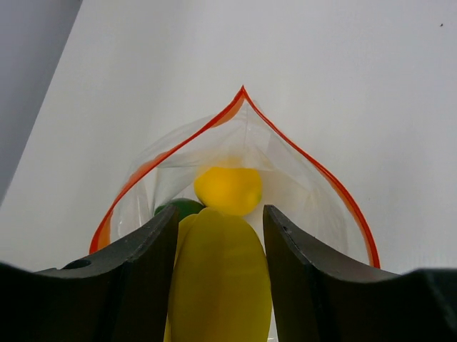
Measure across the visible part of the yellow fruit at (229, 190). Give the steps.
Physical size ≈ 7.2 cm
Edge pixels: (194, 189), (261, 192)
Apparent size = √((261 − 194)² + (192 − 189)²) = 67 px
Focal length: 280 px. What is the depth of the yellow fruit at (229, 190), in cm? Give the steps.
Distance from the camera = focal length × physical size ÷ apparent size = 280 × 7.2 ÷ 67 = 30.1 cm
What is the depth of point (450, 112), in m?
0.292
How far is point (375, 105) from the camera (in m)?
0.320
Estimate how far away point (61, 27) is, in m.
0.615
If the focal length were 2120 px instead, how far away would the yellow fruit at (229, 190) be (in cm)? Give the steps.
Distance from the camera = focal length × physical size ÷ apparent size = 2120 × 7.2 ÷ 67 = 227.8 cm
